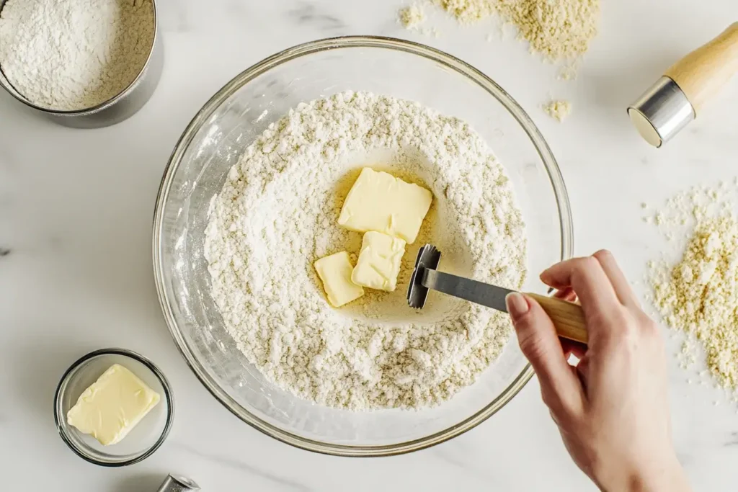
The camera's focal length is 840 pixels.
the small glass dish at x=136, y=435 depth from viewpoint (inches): 21.8
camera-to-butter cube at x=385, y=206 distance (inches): 21.1
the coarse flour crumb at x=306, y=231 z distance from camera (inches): 21.7
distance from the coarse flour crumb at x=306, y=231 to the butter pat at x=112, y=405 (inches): 6.5
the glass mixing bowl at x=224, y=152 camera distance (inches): 21.4
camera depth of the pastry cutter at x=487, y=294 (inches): 18.7
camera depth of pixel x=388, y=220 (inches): 21.1
